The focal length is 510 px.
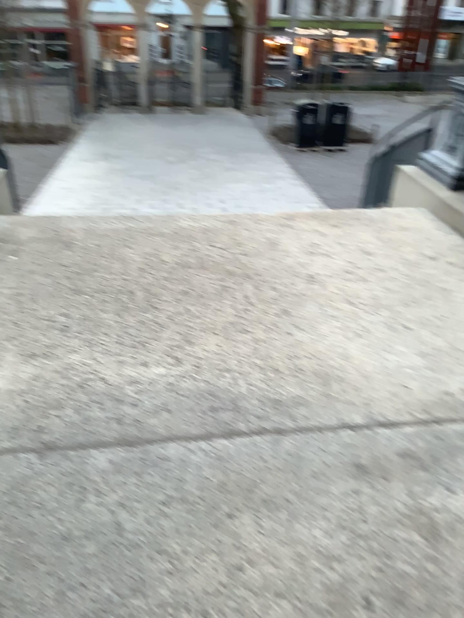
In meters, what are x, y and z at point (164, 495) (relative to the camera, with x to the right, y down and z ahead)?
(-0.22, 0.65, 1.71)

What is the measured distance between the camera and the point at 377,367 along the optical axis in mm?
2334

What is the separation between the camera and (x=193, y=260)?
3.28m

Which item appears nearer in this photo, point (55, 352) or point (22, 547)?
point (22, 547)

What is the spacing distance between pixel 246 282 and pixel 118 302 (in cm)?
76

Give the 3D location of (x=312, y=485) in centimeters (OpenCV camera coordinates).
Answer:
(28, 63, 176)

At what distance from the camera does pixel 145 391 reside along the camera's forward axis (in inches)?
84.9

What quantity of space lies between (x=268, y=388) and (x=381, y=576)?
34.3 inches

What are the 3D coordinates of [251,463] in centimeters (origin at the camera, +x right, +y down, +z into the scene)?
(7, 58, 183)

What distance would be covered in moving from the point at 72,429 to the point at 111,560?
0.58 m

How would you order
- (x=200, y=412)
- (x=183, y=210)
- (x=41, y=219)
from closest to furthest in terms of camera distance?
(x=200, y=412) < (x=41, y=219) < (x=183, y=210)

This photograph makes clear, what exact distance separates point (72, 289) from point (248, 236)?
4.35ft

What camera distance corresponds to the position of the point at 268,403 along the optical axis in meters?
2.11

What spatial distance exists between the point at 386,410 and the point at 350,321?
682 millimetres

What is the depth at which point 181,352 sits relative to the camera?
7.88 feet

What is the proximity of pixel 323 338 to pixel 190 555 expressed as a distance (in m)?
1.30

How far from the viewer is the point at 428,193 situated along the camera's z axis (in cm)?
435

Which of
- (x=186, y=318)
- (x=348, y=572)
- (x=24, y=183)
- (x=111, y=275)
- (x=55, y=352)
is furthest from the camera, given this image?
(x=24, y=183)

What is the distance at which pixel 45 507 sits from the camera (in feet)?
5.44

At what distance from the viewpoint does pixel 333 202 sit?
4.40 metres

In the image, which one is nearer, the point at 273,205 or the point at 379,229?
the point at 379,229

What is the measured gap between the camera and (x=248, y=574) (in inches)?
58.5
